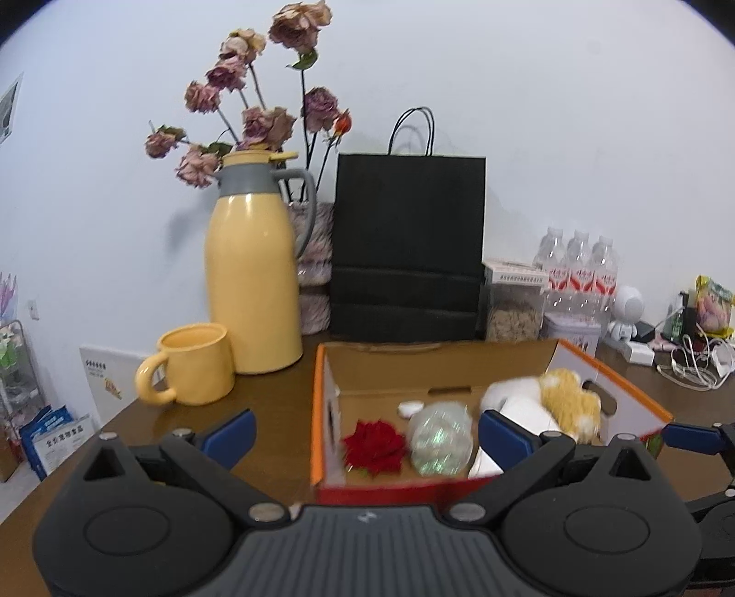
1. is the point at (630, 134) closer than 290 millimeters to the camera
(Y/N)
N
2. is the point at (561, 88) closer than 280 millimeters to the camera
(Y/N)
N
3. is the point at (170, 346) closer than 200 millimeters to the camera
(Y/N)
N
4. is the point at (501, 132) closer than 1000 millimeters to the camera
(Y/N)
Y
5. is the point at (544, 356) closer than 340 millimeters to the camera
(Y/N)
N
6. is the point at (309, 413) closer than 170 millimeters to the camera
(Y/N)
N
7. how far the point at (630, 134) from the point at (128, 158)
1228 millimeters
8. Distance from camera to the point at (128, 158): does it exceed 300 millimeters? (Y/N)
Y
